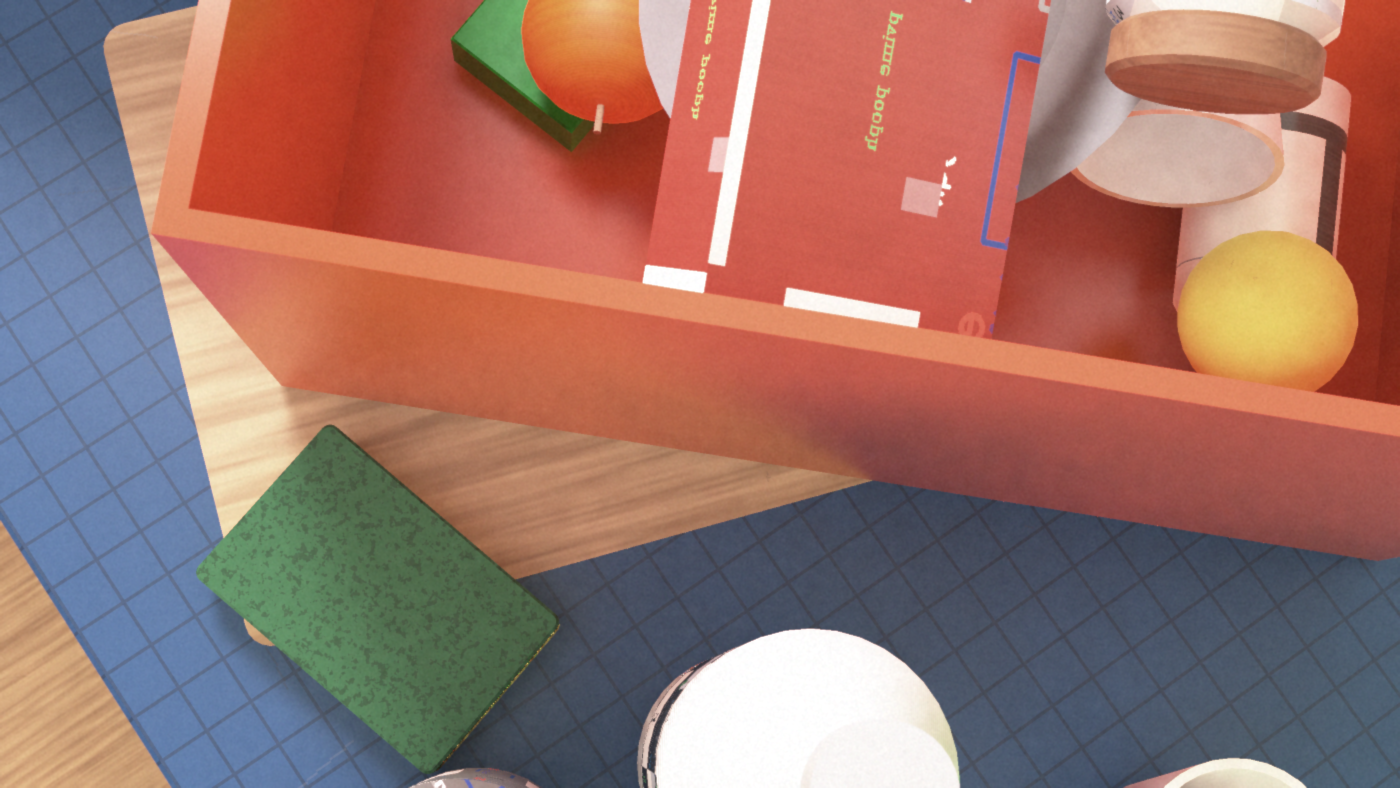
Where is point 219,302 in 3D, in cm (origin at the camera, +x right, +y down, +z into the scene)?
(-13.6, -2.6, 54.7)

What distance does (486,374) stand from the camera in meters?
0.599

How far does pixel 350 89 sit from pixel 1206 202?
0.302m

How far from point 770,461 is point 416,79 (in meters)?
0.190

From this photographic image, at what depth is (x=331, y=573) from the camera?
0.652 metres

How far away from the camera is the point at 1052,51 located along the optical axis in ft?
1.993

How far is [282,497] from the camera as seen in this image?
655 mm

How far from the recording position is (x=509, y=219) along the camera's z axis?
700mm

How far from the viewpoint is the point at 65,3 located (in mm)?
706

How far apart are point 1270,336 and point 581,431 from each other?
23.7 cm

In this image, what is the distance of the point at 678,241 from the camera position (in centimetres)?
52.5

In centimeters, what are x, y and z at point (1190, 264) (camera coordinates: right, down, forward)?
(17.2, -4.5, 67.8)

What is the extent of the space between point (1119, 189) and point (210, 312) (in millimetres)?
323

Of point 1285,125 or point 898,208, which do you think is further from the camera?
point 1285,125

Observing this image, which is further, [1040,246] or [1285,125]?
[1040,246]

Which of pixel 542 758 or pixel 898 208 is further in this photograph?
pixel 542 758

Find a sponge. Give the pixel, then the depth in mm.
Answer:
[379,599], 652 mm

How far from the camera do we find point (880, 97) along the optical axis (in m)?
0.527
